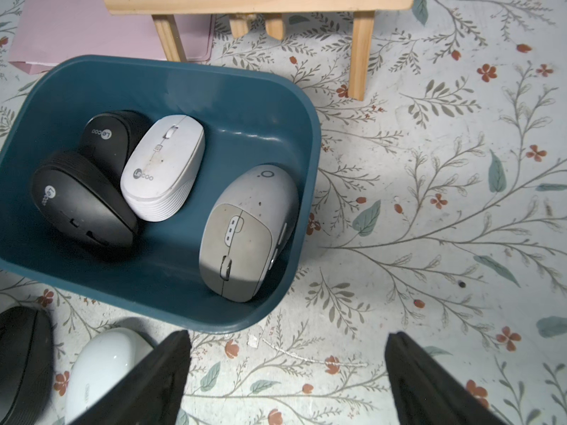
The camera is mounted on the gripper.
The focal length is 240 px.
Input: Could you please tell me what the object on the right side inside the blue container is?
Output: A grey computer mouse
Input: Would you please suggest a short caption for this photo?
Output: Computer mice in and beside a blue bin
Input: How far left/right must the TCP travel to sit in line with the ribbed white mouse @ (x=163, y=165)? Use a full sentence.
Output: The left-right offset of the ribbed white mouse @ (x=163, y=165) with respect to the end effector is 0.111 m left.
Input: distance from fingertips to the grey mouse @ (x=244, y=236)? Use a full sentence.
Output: Measured at the fingertips, my distance to the grey mouse @ (x=244, y=236) is 0.089 m.
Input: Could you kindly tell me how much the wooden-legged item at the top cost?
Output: I'm sorry, but its price can't be told from the photo.
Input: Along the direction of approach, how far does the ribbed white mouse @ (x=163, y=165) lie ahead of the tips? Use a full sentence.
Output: Ignoring sideways offset, the ribbed white mouse @ (x=163, y=165) is ahead of the fingertips along the approach axis by 0.135 m.
